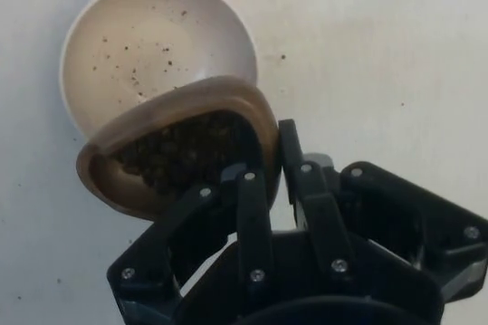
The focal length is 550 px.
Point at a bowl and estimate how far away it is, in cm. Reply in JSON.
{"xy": [130, 49], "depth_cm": 36.5}
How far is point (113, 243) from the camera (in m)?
0.452
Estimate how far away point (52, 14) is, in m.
0.350
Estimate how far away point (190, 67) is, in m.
0.374
